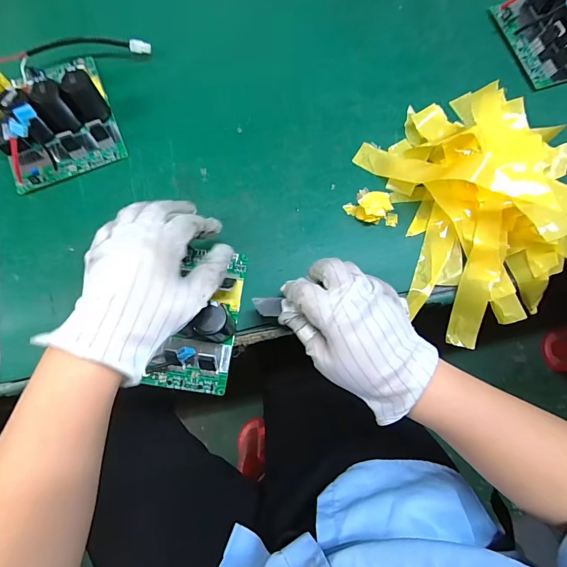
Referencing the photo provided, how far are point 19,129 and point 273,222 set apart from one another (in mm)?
258

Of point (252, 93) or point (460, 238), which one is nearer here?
point (460, 238)

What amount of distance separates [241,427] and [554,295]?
81.3 centimetres

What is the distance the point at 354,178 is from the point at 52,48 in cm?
37.2

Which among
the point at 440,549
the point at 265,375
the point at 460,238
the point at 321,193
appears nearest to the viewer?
the point at 440,549

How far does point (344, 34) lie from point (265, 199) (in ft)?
0.789

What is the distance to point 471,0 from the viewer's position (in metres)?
0.439

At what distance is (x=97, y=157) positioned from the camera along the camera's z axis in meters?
0.394

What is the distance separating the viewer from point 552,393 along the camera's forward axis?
3.340 ft

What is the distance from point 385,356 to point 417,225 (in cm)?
16.3

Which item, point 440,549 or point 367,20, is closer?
point 440,549

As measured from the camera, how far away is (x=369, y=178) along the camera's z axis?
0.387 metres

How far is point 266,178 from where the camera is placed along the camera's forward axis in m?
0.389

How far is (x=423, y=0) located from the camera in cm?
43.6

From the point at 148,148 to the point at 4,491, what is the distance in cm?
33.3

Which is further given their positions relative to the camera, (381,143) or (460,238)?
(381,143)

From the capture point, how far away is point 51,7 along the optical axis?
46.3cm

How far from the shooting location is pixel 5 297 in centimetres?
36.3

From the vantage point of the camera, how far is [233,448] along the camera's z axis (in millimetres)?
975

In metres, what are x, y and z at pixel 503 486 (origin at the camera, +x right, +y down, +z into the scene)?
(0.180, 0.166, 0.293)

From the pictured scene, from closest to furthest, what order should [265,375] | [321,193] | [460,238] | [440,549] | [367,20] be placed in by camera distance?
[440,549]
[460,238]
[321,193]
[367,20]
[265,375]

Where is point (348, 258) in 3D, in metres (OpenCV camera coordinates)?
(0.066, -0.025, 0.367)

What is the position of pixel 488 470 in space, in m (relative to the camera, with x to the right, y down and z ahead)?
(0.167, 0.152, 0.292)
